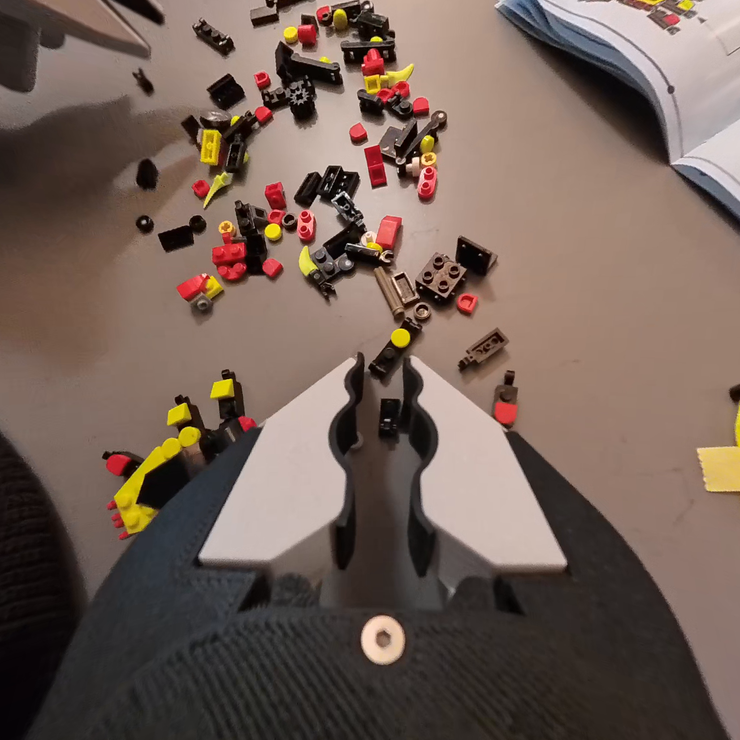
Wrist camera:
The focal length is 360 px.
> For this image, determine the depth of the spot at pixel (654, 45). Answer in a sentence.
The camera is 0.155 m from the spot at pixel (654, 45).
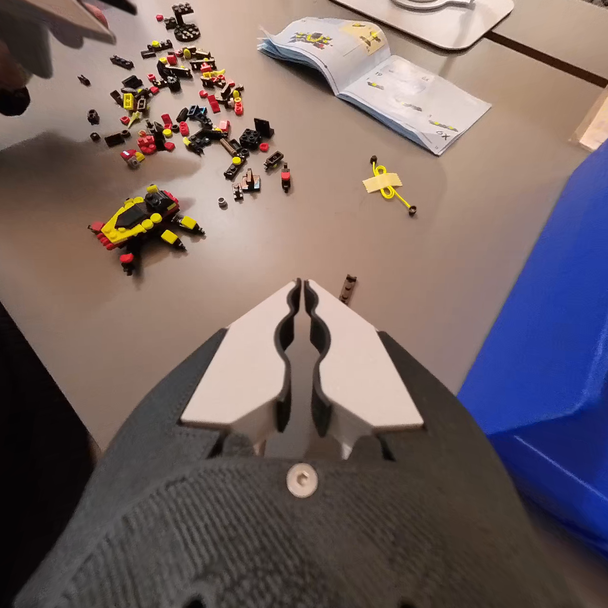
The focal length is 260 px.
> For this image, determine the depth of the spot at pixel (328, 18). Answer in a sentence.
The camera is 0.341 m from the spot at pixel (328, 18).
